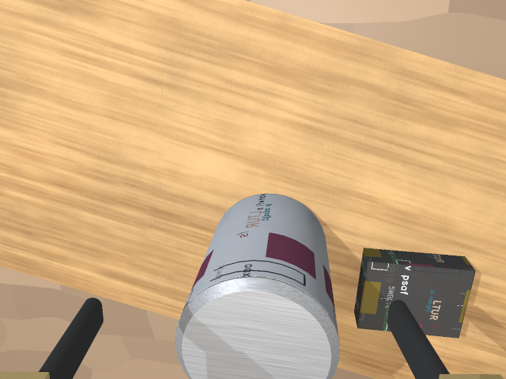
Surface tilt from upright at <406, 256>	0°
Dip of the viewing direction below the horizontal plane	69°
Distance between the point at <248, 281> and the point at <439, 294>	15.2 centimetres
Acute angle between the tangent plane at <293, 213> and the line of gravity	0°
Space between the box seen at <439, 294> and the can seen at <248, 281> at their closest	2.5 centimetres
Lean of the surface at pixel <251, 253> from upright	0°
